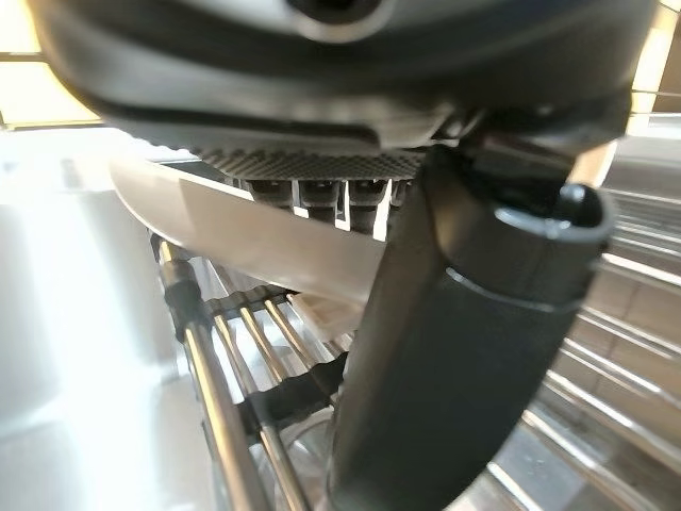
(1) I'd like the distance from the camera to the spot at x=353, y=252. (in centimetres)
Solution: 9.3 centimetres.
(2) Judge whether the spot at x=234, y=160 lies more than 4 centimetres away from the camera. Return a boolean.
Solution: True
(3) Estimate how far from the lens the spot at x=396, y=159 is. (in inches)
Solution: 2.8 inches.
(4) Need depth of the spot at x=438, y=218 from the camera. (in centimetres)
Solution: 5.4 centimetres.
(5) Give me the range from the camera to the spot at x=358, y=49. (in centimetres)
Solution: 4.2 centimetres.
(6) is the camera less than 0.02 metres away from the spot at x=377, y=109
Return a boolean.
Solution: False
